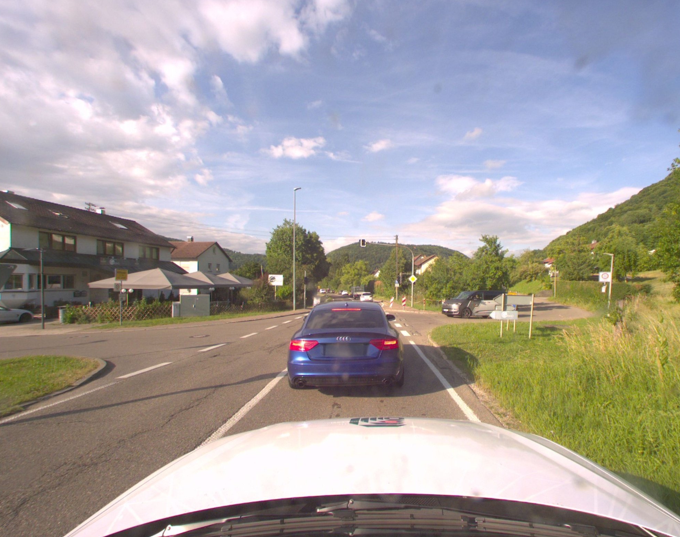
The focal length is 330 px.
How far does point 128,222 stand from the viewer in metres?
42.8

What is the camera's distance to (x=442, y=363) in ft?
22.2

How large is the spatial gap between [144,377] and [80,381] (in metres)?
1.08

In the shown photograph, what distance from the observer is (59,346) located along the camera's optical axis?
1336 centimetres

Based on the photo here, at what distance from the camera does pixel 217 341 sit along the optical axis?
479 inches

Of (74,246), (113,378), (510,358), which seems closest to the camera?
(510,358)

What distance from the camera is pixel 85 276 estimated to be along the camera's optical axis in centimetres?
3256

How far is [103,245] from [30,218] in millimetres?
5640

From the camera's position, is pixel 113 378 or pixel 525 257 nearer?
pixel 113 378

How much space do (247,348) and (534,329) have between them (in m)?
11.9

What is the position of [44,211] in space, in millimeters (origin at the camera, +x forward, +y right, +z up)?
(32312, -25512, 4742)

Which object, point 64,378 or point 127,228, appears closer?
point 64,378

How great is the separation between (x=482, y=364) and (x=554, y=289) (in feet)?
149

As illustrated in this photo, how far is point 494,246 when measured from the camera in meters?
27.2

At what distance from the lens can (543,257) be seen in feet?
243

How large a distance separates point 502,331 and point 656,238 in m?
7.04

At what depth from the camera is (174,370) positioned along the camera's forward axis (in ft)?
24.0

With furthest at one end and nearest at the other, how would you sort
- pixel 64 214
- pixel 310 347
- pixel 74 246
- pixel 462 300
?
pixel 64 214 → pixel 74 246 → pixel 462 300 → pixel 310 347

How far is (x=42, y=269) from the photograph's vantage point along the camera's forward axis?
2922 cm

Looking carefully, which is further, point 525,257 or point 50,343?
point 525,257

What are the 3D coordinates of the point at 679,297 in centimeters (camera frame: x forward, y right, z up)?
(958, 1085, -88)

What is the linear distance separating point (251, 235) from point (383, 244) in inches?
865

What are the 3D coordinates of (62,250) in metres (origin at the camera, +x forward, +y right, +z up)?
(30.65, -22.99, 1.38)
